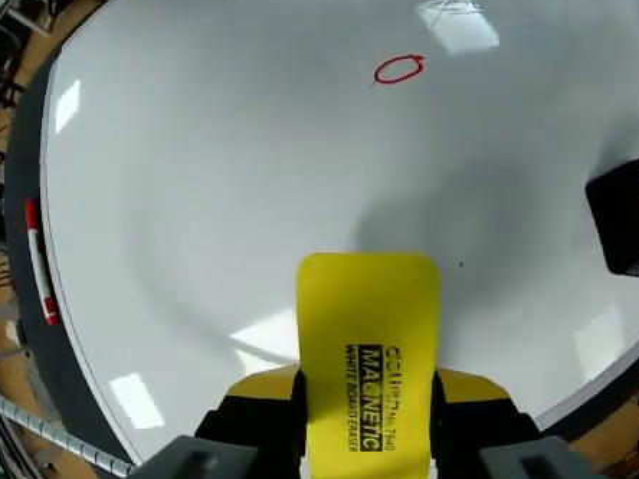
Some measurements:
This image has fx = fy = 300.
Question: How far is the eraser at (369,377) from where the picture was taken in cm? Answer in JSON.
Answer: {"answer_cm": 9.5}

Question: Guess how far the board at (216,148) is from the lens. Answer in cm. Answer in JSON.
Answer: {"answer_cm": 18.6}

Question: Please estimate how far the board at (216,148) lies from the eraser at (369,377). Answer in cm. Answer in JSON.
Answer: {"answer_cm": 16.4}

Question: Depth estimate for the surface at (586,78), please. Answer in cm. Answer in JSON.
Answer: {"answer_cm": 14.1}

Question: Give the depth of the surface at (311,199) relative to the camera. Answer in cm. Answer in JSON.
Answer: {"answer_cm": 17.5}

Question: How much distance separates the camera from the surface at (596,376) in cm? Answer in JSON.
Answer: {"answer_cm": 13.7}

